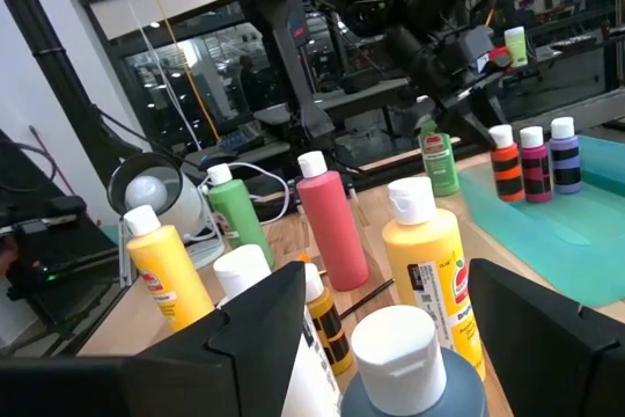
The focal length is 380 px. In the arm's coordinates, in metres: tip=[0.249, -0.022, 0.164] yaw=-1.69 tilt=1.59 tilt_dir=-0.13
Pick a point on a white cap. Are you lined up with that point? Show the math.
White cap: at (395, 346)
Spot straight below the gripper: (421, 362)
Gap right in the image ≈ -0.008 m
Gap up in the image ≈ 0.006 m
Image right, in the arm's axes = (cos(yaw), sin(yaw)) = (cos(-1.69), sin(-1.69)) = (-0.119, -0.993)
Image up, in the arm's axes = (-sin(yaw), cos(yaw)) = (0.993, -0.119)
Move = gap right × image right + gap up × image up = -0.008 × (-0.119, -0.993) + 0.006 × (0.993, -0.119) = (0.007, 0.007) m
New position = tip + move = (0.249, -0.022) + (0.007, 0.007) = (0.256, -0.015) m
Length of the move = √(0.007² + 0.007²) = 0.010 m
Lined up (within 0.02 m)? 0.010 < 0.02, so yes
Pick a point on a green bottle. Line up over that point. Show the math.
Green bottle: at (236, 216)
Spot straight below the gripper: (421, 362)
Gap right in the image ≈ -0.205 m
Gap up in the image ≈ 0.380 m
Image right, in the arm's axes = (cos(yaw), sin(yaw)) = (cos(-1.69), sin(-1.69)) = (-0.119, -0.993)
Image up, in the arm's axes = (-sin(yaw), cos(yaw)) = (0.993, -0.119)
Move = gap right × image right + gap up × image up = -0.205 × (-0.119, -0.993) + 0.380 × (0.993, -0.119) = (0.402, 0.158) m
New position = tip + move = (0.249, -0.022) + (0.402, 0.158) = (0.651, 0.136) m
Length of the move = √(0.402² + 0.158²) = 0.432 m
Lined up before moving (within 0.02 m)? 0.432 ≥ 0.02, so no
